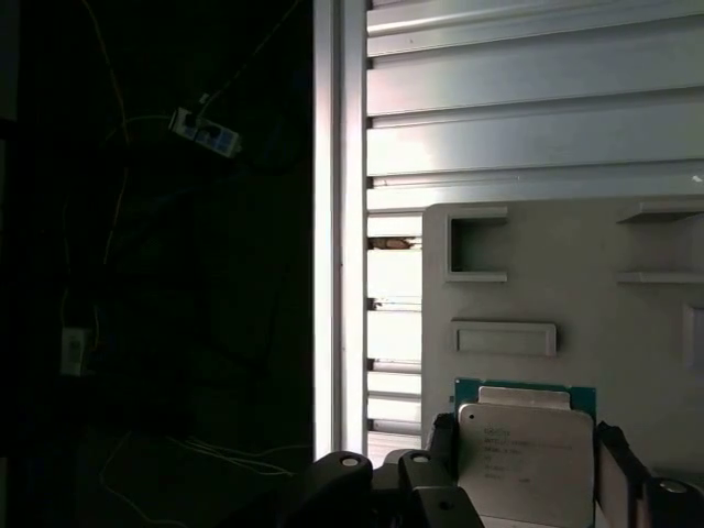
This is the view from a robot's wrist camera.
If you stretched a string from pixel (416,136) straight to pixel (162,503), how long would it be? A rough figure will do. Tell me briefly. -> About 1313mm, straight-line.
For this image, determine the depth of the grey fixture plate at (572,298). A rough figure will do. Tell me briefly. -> Around 242mm.
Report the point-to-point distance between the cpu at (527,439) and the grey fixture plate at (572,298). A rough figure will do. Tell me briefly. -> ~117mm
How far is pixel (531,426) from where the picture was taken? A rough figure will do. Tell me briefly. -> 154mm, roughly.
